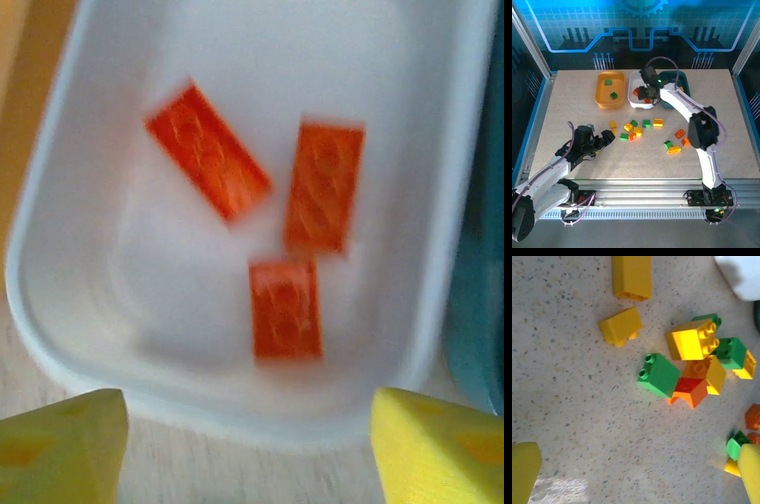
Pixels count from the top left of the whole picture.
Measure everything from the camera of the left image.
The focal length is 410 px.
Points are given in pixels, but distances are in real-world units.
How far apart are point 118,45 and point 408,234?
0.522ft

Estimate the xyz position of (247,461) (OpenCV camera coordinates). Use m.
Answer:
(-0.002, 0.105, 0.205)

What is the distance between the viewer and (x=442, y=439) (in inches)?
2.63

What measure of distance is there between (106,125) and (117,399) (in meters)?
0.150

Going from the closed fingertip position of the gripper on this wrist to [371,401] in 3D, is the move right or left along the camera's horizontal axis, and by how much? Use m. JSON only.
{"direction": "right", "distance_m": 0.042}

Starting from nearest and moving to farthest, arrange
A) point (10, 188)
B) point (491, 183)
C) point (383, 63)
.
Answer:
point (491, 183), point (10, 188), point (383, 63)

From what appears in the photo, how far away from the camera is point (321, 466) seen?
0.203m

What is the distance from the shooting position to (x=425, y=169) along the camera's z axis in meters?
0.173

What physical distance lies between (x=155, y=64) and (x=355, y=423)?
19.6 centimetres

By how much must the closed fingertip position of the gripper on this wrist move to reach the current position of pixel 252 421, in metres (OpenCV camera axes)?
(0.001, 0.025, 0.053)

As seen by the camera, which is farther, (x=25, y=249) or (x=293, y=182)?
(x=293, y=182)

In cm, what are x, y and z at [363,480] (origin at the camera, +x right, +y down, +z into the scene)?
(5.5, 11.2, 20.1)

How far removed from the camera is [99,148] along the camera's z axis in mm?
195

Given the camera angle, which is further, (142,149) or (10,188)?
(142,149)

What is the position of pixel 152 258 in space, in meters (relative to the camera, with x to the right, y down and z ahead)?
(-0.053, 0.004, 0.216)

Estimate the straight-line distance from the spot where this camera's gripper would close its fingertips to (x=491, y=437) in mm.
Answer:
48

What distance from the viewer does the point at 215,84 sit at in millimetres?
223

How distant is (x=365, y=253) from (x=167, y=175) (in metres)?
0.111

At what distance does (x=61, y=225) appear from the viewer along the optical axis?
0.178m

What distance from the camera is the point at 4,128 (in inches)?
6.76

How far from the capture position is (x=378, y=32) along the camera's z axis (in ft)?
0.706

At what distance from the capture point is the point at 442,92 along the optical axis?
0.173 m

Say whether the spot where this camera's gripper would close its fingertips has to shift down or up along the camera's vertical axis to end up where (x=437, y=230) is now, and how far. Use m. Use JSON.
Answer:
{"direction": "up", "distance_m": 0.043}

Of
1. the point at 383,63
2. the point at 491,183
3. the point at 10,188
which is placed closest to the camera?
the point at 491,183

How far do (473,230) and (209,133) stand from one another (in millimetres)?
121

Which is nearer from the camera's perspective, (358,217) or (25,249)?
(25,249)
